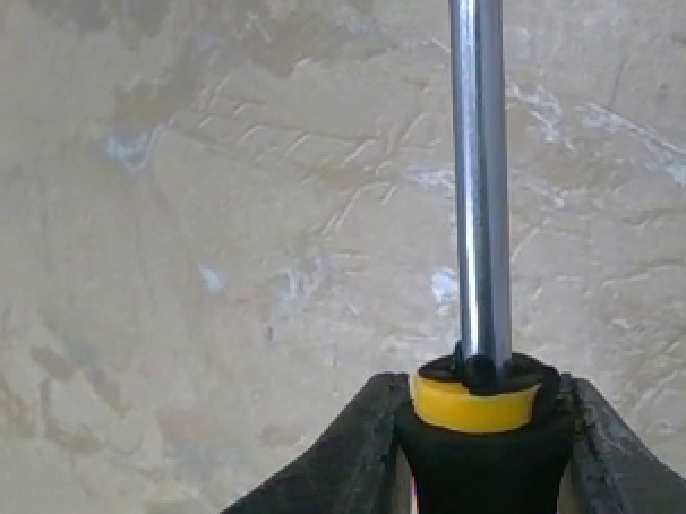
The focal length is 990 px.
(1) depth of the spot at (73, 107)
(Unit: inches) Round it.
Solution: 12 in
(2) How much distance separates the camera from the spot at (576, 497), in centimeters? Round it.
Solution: 11 cm
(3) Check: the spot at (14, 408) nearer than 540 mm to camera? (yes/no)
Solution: Yes
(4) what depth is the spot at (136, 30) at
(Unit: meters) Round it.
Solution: 0.29 m
